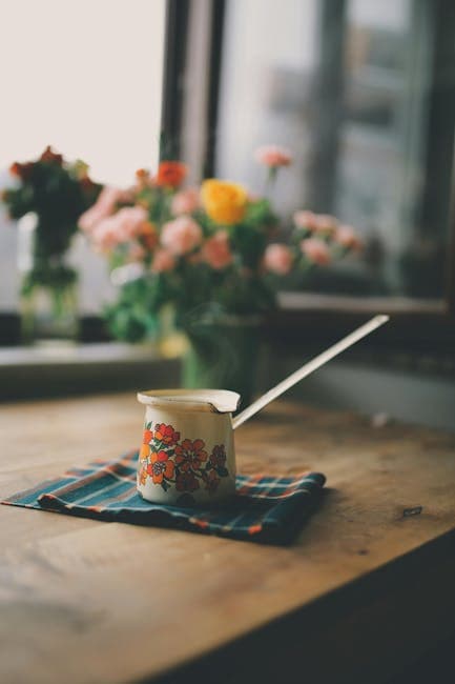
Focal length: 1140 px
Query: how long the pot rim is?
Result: ~8.4 cm
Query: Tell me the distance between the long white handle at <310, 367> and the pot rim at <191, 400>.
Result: ~10.1 cm
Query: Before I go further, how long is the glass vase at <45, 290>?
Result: ~16.5 cm
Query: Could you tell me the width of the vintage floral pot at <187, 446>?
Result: ~9.3 cm
